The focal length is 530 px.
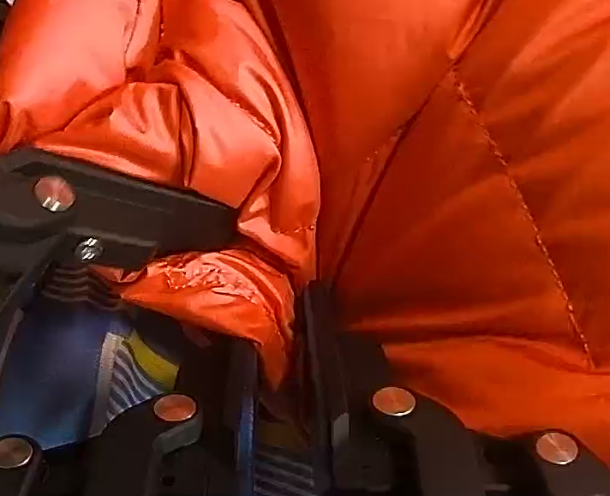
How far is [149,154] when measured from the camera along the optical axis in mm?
100

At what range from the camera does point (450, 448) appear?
79 mm

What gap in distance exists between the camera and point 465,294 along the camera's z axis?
121 mm

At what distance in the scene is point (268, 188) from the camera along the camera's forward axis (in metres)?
0.115

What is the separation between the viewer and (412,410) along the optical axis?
0.088 meters
